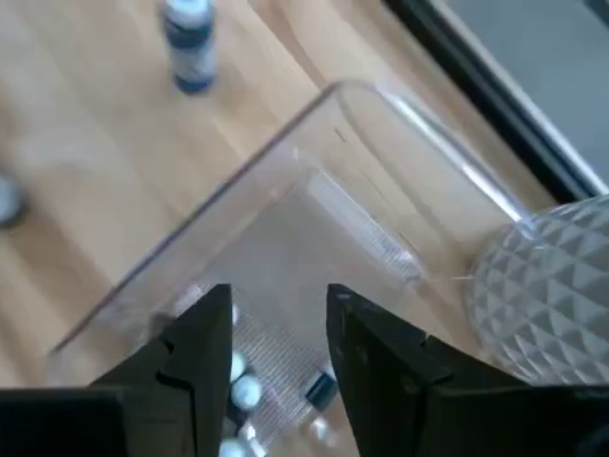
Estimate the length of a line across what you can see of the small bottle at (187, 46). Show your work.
Physical size ~ 2.7 cm
Endpoints: (170, 47), (212, 45)
Apparent size = sqrt((212 - 170)**2 + (47 - 45)**2) = 42 px
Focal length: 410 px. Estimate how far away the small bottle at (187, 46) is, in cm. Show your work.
Depth = focal length * physical size / apparent size = 410 * 2.7 / 42 = 26.4 cm
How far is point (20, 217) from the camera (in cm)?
30.0
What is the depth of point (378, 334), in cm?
7.4
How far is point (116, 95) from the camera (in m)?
0.32
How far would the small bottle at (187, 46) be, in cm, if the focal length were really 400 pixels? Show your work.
Depth = focal length * physical size / apparent size = 400 * 2.7 / 42 = 25.7 cm
